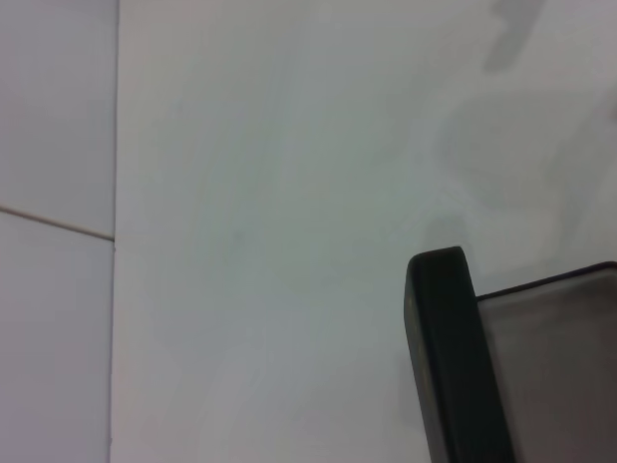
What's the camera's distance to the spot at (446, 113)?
291 millimetres
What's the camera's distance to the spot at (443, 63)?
299 millimetres
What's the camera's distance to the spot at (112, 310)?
418 millimetres
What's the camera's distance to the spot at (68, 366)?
381 millimetres
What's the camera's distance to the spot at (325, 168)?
331 millimetres
